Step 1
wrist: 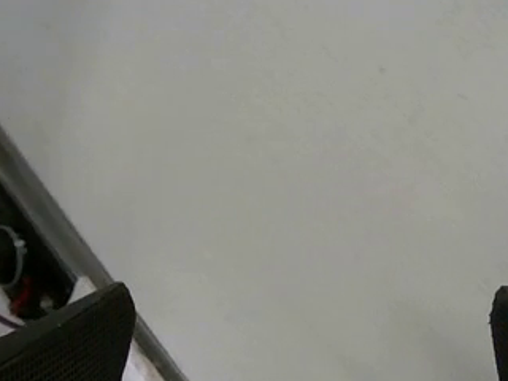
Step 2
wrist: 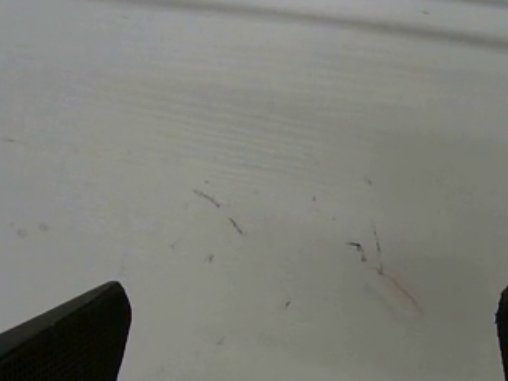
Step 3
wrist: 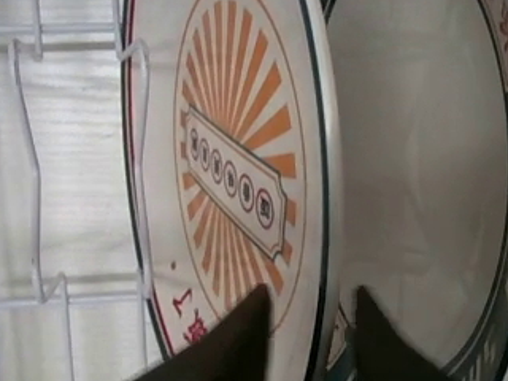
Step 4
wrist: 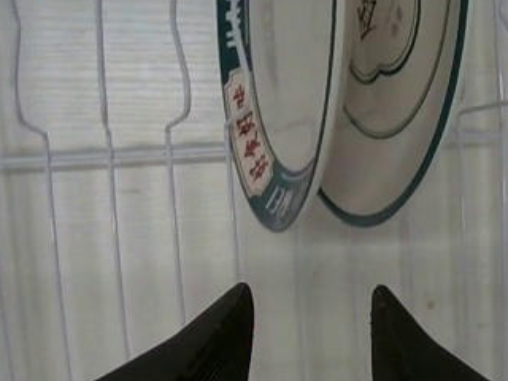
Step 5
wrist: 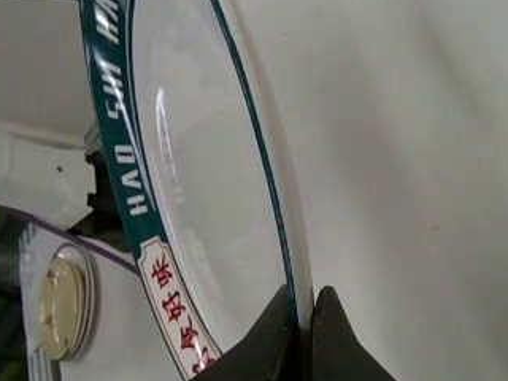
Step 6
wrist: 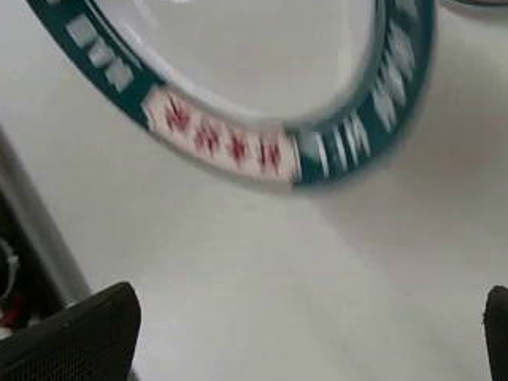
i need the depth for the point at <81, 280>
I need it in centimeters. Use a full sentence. The camera is separated from the point at <81, 280> by 62.3 cm.
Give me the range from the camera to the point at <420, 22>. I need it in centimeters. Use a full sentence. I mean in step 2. Along the camera's viewing axis, the point at <420, 22> is 29.3 cm out.
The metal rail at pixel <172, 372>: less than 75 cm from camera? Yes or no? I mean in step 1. Yes
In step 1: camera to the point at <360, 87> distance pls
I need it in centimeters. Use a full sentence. The range from the camera to the point at <360, 87> is 40.7 cm.
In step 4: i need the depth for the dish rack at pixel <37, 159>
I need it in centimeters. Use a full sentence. The z-distance from the camera to the dish rack at pixel <37, 159> is 35.3 cm.
